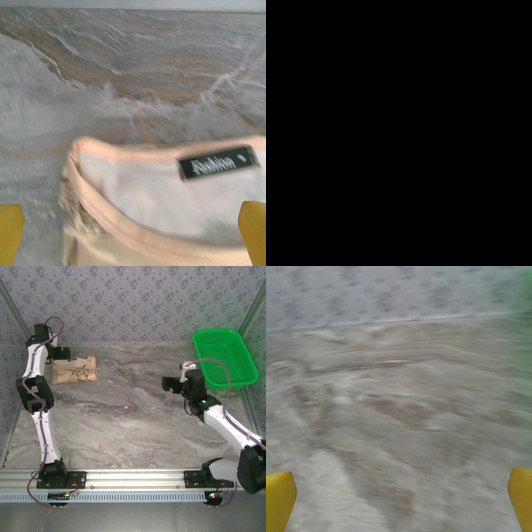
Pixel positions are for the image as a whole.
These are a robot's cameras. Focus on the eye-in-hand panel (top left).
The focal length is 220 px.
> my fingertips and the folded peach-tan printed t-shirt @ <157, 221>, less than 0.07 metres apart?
yes
